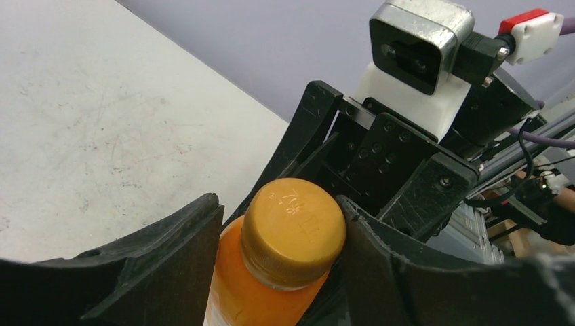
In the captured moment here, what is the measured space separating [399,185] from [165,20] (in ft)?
2.562

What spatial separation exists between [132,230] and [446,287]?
45.0cm

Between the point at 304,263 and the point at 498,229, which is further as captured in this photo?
the point at 498,229

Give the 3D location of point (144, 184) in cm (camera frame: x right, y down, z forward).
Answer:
(-22.4, 2.8, 46.4)

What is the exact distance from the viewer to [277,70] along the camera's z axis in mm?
715

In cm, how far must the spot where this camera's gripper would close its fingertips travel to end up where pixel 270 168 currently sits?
3.6

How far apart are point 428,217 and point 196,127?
515mm

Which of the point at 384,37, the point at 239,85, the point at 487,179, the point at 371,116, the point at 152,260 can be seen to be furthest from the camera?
the point at 239,85

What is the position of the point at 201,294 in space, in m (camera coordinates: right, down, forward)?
(-0.030, 0.046, 0.105)

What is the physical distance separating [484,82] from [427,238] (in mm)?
80

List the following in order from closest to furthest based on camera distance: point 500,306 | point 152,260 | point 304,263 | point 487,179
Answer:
point 500,306
point 152,260
point 304,263
point 487,179

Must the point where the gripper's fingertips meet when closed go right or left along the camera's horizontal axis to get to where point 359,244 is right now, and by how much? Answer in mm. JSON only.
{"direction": "right", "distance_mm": 26}

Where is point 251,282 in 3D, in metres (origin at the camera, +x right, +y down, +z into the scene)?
(-0.014, 0.046, 0.117)

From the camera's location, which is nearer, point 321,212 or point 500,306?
point 500,306

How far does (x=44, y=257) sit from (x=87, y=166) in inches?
5.55

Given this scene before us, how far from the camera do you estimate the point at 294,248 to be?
10.4cm

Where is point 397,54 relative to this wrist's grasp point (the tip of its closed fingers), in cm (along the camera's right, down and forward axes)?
(6.2, -7.4, 0.0)

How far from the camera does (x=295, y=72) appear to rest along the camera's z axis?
2.301 ft

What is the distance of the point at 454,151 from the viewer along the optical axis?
0.212 meters

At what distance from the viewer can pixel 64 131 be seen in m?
0.452

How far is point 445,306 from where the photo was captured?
4.4 centimetres

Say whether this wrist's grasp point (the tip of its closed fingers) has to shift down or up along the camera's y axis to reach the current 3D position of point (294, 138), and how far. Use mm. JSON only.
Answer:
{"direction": "up", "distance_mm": 34}

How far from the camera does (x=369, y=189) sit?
0.590ft

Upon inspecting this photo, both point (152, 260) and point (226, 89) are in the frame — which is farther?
point (226, 89)

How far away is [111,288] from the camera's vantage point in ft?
0.173

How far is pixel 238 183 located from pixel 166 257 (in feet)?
1.571

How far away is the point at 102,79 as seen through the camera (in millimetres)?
541
